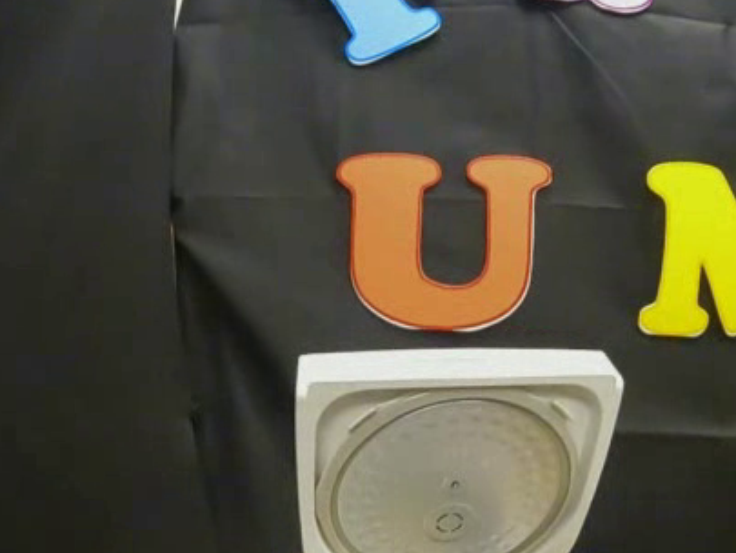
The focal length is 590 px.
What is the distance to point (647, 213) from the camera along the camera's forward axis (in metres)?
0.751

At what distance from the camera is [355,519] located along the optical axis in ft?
1.257

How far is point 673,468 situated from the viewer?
0.724m

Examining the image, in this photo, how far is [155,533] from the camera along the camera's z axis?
0.766 m

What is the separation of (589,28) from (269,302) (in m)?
0.688

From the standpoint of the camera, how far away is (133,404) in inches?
30.43

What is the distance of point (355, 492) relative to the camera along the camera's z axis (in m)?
0.376

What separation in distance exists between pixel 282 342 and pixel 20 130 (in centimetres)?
52.1

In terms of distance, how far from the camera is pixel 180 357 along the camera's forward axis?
0.868 m

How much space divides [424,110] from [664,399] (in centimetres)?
58.9

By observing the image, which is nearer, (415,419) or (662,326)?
(415,419)

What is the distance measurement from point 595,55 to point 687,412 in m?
0.606

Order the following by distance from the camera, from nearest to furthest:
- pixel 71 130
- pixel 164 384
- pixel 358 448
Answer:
pixel 358 448
pixel 71 130
pixel 164 384

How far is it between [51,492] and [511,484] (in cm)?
59.2

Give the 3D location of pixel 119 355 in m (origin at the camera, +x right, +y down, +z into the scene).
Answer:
(-0.353, 0.116, 0.760)

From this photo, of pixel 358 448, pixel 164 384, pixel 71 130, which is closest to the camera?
pixel 358 448

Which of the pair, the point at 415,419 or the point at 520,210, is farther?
the point at 520,210

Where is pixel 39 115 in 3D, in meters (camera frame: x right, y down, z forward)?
(-0.426, -0.262, 0.655)

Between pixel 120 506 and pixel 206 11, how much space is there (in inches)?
36.26

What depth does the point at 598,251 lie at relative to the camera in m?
0.772

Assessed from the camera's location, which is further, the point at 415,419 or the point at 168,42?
the point at 168,42

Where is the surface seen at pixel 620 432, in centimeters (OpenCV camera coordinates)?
(36.5, 24.0, 74.7)

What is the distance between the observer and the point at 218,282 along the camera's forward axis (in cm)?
88.2
